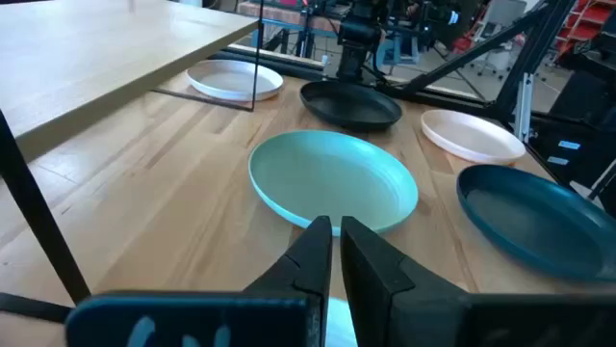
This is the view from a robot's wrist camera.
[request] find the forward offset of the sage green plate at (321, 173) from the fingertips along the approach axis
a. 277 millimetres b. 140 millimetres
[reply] a. 277 millimetres
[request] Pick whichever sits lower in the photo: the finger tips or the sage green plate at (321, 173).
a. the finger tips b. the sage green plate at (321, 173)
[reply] a. the finger tips
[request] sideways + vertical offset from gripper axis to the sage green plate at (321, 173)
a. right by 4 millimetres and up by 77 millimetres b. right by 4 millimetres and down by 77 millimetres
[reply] b. right by 4 millimetres and down by 77 millimetres
